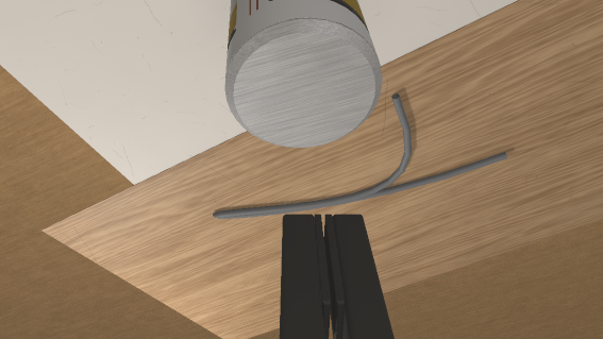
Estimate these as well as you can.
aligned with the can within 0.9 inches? No.
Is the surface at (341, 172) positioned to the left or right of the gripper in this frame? Right.
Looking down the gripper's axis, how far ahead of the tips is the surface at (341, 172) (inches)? 10.0 inches.
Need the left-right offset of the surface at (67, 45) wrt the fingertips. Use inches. Left by 6.2 inches.
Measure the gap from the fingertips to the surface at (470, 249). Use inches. 17.0 inches.
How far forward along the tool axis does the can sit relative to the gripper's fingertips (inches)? 3.4 inches.
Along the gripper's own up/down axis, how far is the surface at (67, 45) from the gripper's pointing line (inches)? Up by 0.5 inches.
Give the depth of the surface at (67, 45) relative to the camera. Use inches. 12.2 inches.
